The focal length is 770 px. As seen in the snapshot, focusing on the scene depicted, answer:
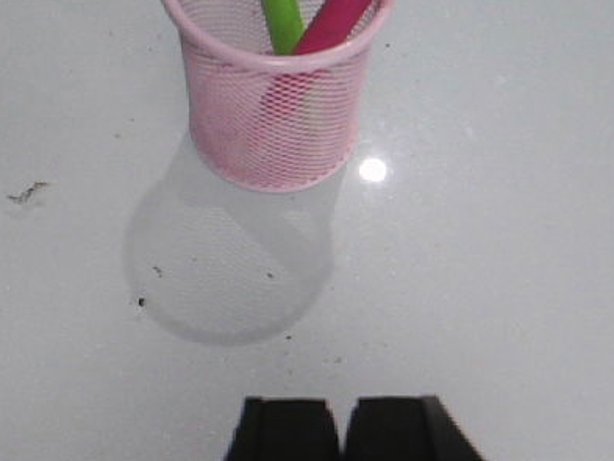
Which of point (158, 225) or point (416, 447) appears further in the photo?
point (158, 225)

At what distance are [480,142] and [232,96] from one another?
141 mm

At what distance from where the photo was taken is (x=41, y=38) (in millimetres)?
393

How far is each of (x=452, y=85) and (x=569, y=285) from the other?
4.68 inches

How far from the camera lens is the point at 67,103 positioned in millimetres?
376

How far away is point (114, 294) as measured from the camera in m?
0.33

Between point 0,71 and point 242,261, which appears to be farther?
point 0,71

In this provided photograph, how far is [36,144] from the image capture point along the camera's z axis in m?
0.36

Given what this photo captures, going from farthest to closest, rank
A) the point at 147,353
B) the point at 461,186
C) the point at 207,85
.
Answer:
1. the point at 461,186
2. the point at 147,353
3. the point at 207,85

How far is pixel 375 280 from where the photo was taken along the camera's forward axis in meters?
0.34

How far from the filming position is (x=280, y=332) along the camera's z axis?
12.95 inches

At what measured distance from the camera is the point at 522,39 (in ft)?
1.35

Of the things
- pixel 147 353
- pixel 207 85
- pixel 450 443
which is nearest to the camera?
pixel 450 443

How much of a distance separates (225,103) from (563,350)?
0.585 ft

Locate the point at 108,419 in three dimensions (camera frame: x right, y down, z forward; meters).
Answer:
(-0.079, 0.075, 0.309)

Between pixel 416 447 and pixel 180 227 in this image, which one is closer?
pixel 416 447

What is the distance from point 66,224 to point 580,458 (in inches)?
9.50

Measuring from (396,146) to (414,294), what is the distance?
78mm

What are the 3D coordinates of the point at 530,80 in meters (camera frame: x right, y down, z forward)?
(0.116, -0.078, 0.399)

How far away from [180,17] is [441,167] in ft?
0.50

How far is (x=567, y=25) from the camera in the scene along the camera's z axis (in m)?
0.42

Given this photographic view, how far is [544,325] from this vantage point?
0.34 metres

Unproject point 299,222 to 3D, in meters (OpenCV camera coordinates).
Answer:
(-0.004, -0.004, 0.353)
